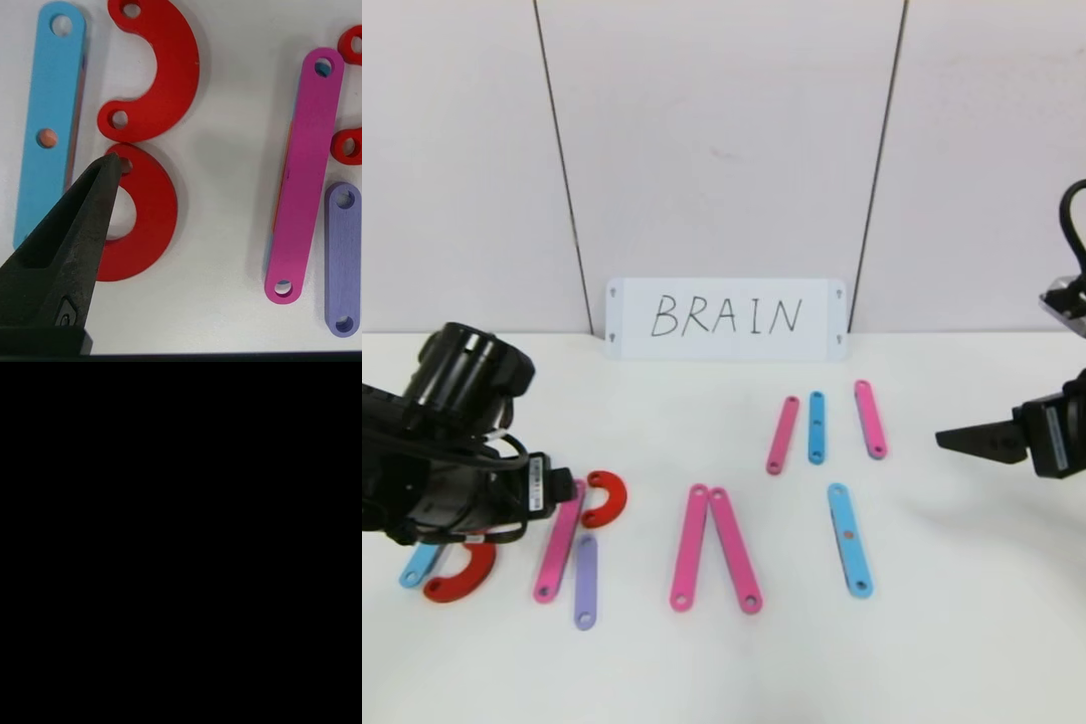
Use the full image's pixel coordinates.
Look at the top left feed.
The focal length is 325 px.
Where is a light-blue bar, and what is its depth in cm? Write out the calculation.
Location: (50, 126)
Edge pixels: (25, 123), (73, 128)
Size in pixels = sqrt((73 - 25)**2 + (128 - 123)**2) = 48 px
Actual size ~ 2.2 cm
Depth = focal length * actual size / size in pixels = 325 * 2.2 / 48 = 14.9 cm
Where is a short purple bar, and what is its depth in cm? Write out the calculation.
Location: (343, 256)
Edge pixels: (324, 259), (360, 259)
Size in pixels = 360 - 324 = 36 px
Actual size ~ 2.0 cm
Depth = focal length * actual size / size in pixels = 325 * 2.0 / 36 = 18.1 cm
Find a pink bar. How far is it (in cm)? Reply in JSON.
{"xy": [307, 171], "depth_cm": 16.0}
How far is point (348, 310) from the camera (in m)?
0.179
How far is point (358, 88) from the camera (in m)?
0.168
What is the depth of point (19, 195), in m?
0.153
